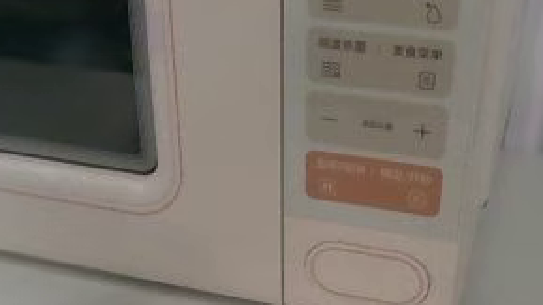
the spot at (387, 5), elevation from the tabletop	165 mm
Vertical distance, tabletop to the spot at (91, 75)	117 mm
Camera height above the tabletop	235 mm
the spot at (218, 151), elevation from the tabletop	92 mm
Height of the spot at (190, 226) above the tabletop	49 mm
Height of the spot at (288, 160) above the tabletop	93 mm
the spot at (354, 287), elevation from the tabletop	33 mm
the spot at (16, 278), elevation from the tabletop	0 mm
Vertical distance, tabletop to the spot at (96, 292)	0 mm
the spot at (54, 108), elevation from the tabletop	97 mm
